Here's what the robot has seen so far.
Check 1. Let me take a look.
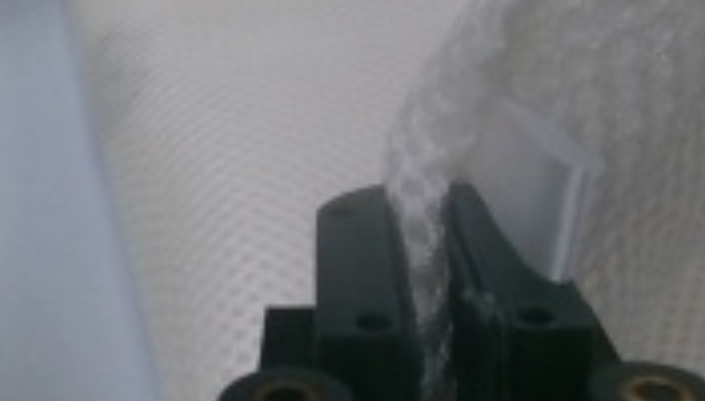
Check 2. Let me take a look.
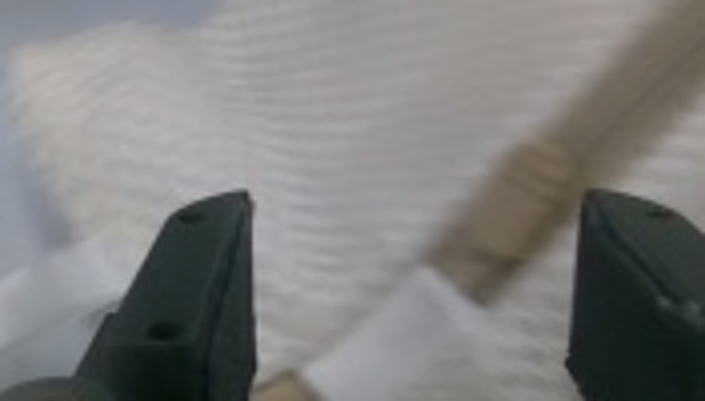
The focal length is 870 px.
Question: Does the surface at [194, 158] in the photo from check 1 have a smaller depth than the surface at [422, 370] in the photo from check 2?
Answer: nope

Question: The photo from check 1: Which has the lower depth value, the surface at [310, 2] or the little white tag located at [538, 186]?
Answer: the little white tag located at [538, 186]

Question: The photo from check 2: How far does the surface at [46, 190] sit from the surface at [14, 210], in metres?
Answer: 0.007 meters

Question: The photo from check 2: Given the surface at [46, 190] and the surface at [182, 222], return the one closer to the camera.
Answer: the surface at [182, 222]

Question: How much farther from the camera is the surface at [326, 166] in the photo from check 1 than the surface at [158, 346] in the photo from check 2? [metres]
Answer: 0.146 meters

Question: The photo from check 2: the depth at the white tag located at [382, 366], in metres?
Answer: 0.113 meters

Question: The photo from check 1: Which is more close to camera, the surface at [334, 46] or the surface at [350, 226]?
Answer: the surface at [350, 226]

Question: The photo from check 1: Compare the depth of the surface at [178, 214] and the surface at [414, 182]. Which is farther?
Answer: the surface at [178, 214]

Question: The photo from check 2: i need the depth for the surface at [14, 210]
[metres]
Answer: 0.166 meters

